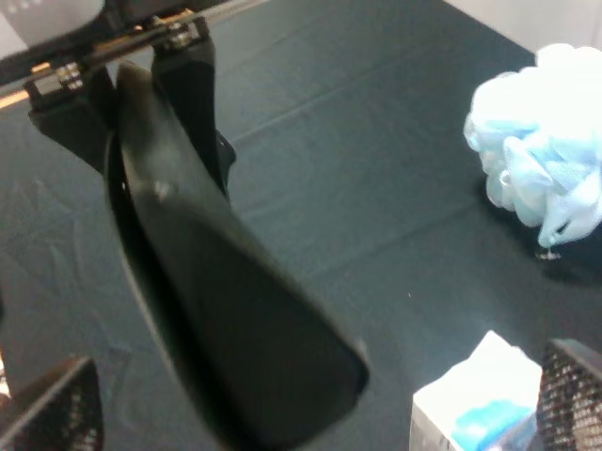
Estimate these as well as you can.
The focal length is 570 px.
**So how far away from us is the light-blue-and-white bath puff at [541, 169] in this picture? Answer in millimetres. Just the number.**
418

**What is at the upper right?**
It is a light blue mesh bath puff.

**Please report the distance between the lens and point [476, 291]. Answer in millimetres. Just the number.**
454

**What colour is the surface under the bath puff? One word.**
Black

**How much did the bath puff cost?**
I can't tell its price from the photo.

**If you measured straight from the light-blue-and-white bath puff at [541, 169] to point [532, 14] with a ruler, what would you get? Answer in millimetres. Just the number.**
280

